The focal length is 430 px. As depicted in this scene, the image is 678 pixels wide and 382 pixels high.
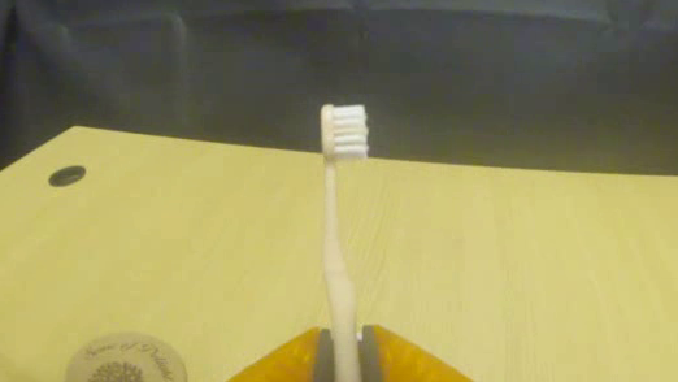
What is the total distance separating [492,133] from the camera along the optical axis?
545mm

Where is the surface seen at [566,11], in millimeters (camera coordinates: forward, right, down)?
(424, 288, -247)

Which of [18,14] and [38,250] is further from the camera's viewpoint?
[18,14]

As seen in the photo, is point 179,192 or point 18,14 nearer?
point 179,192

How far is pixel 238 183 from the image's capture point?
18.32 inches

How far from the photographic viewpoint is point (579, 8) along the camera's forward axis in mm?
415

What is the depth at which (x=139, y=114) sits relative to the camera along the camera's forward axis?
2.389 feet

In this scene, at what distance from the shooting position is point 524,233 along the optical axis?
0.366m

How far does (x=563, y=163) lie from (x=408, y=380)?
0.520 meters

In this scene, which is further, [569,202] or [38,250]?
[569,202]

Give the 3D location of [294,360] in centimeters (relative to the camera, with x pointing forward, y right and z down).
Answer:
(12.4, -1.4, 6.2)

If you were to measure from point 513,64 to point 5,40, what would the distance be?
3.226 feet

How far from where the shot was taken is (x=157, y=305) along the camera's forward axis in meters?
0.302

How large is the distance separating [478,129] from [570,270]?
0.294m

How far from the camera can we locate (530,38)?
18.13 inches

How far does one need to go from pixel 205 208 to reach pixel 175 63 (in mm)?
391

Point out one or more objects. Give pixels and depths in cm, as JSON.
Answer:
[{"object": "coaster", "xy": [125, 377], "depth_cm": 23.6}, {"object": "toothbrush", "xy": [342, 302], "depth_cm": 14.9}]

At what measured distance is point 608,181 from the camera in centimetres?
42.9
